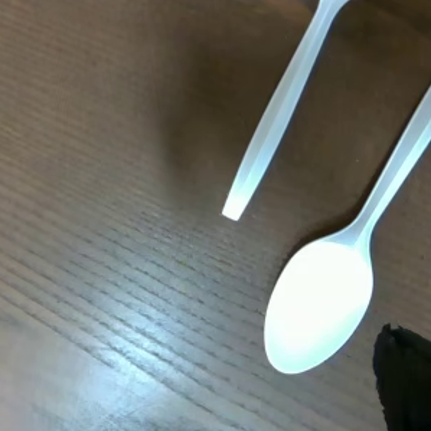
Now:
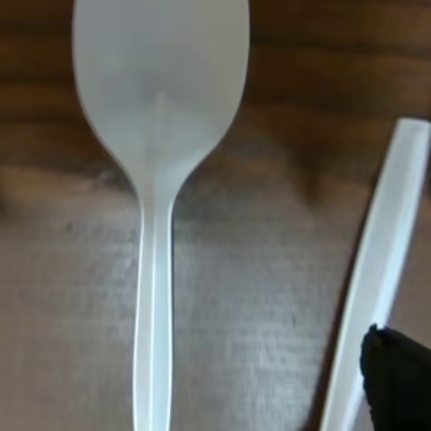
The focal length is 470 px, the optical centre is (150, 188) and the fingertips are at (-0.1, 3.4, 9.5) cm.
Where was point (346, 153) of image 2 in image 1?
out of view
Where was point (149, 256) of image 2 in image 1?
[308, 42]
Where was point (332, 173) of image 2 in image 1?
[429, 37]
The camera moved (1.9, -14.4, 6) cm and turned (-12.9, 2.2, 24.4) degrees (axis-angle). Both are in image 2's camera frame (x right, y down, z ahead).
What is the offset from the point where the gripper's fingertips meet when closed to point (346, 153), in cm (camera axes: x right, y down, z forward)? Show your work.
Same point in image 1: out of view, so can't triangulate
Estimated depth ≈ 11.5 cm
Right of the camera = (x − centre x) × depth ÷ focal length = (346 − 150) × 11.5 ÷ 470 = 4.8 cm
Down from the camera = (y − centre y) × depth ÷ focal length = (153 − 188) × 11.5 ÷ 470 = -0.9 cm
Offset = (right, down, depth) − fingertips = (4.8, -0.9, 11.5) − (-0.1, 3.4, 9.5) = (4.9, -4.3, 2.0) cm
Between the fingers? no
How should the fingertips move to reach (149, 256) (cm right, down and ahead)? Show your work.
Same point in image 1: (308, 42)
Lens distortion: small
Corrected for the turn = (308, 42) rotated by (12.9, -2.2, -24.4) degrees = (200, -137)
Disparity in y = -137 − 256 = -393 px
Pixels from centre = -137 − 188 = -325 px
Depth = (focal length × move down − pixels from centre × move ahead) ÷ disparity = (470 × (-14.4) − (-325) × 6) ÷ (-393) = (-6768 − (-1950)) ÷ (-393) = -4818 ÷ (-393) = 12.3 cm
Right of the camera = (x − centre x) × depth ÷ focal length = (149 − 150) × 12.3 ÷ 470 = 0.0 cm
Down from the camera = (y − centre y) × depth ÷ focal length = (256 − 188) × 12.3 ÷ 470 = 1.8 cm
Offset = (right, down, depth) − fingertips = (0.0, 1.8, 12.3) − (-0.1, 3.4, 9.5) = (0.1, -1.6, 2.8) cm
Between the fingers? no
